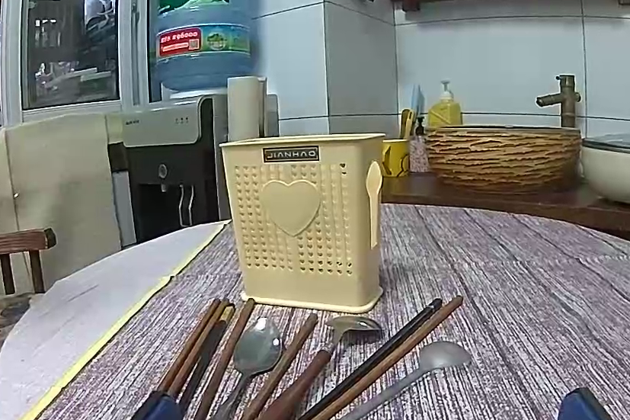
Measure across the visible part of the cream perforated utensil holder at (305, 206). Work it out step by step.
Physical size ≈ 13.8 cm
Opposite edges: (232, 222), (378, 222)
Size in the image = 378 - 232 = 146 px
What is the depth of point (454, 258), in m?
0.560
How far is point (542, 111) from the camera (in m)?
1.249
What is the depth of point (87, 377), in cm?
30.7
